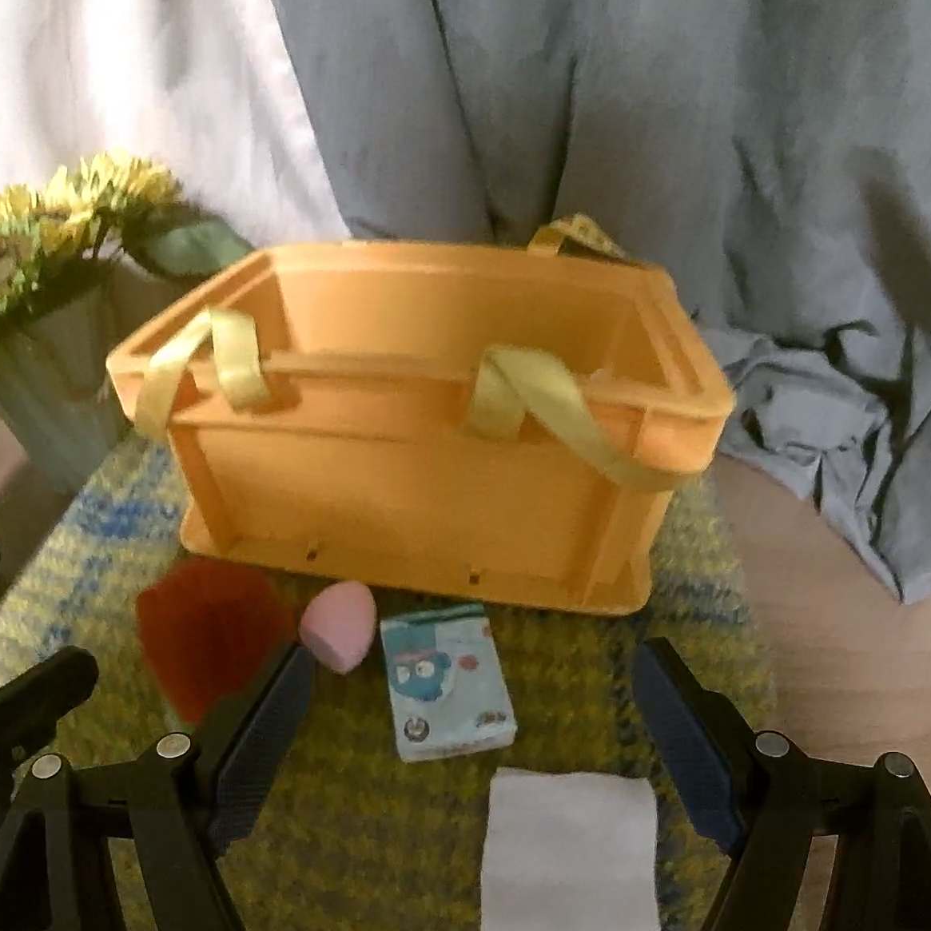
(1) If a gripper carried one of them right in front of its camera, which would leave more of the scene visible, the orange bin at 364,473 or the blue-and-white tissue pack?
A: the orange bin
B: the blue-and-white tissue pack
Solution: B
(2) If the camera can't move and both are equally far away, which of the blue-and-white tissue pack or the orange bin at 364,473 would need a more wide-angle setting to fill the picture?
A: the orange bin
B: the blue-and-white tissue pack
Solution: A
